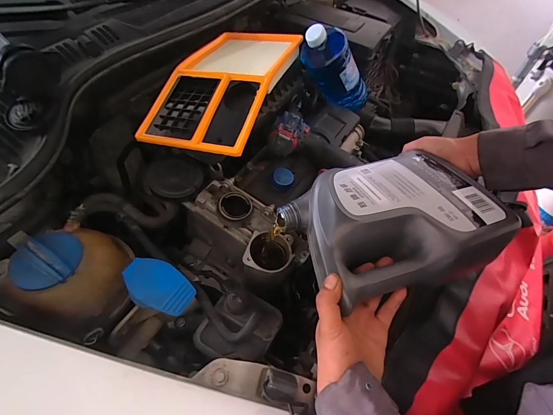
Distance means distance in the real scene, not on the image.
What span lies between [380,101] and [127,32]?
33.73 inches

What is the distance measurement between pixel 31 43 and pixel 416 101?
1115 mm

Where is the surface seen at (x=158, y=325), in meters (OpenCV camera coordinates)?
(-0.170, 0.172, 0.439)

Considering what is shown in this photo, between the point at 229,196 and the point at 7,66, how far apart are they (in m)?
0.341

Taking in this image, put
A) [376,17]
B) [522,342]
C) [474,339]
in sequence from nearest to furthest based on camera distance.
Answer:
[474,339] → [522,342] → [376,17]

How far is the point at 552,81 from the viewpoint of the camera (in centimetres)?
142.1

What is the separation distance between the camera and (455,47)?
0.930 m

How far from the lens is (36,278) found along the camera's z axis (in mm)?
354

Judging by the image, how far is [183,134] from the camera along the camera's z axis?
0.488 m

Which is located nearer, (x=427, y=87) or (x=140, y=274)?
(x=140, y=274)

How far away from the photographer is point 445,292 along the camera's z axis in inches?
17.64

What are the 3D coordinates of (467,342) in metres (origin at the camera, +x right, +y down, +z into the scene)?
(0.277, 0.195, 0.421)

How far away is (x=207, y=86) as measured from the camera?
0.535 meters

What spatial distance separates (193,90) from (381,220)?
0.396m

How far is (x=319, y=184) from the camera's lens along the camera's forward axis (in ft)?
1.434

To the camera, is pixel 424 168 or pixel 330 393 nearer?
pixel 330 393

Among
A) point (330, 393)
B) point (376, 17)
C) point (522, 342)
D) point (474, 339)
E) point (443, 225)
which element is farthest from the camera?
point (376, 17)

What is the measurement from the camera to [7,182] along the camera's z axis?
38.1cm

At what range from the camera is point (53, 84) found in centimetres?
45.1

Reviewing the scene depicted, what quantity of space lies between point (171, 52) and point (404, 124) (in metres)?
0.613

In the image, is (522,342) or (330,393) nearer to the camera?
(330,393)

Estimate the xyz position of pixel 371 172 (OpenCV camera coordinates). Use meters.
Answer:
(0.144, -0.053, 0.447)

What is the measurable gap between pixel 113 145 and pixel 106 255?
1.713 feet
